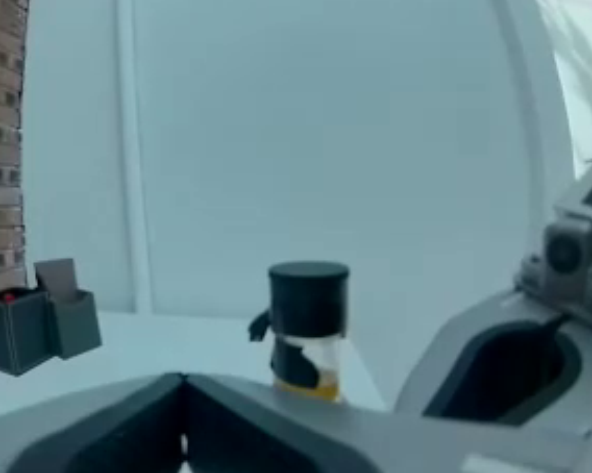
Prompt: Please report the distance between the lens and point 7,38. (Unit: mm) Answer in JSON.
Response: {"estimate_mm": 515}

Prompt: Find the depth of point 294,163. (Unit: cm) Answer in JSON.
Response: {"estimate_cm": 64.9}

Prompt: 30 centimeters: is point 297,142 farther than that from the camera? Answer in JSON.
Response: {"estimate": true}

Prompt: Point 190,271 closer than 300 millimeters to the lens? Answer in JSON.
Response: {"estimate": false}

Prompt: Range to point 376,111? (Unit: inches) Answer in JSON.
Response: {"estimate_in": 25.4}

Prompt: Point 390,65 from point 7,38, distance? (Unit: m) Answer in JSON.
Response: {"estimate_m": 0.987}

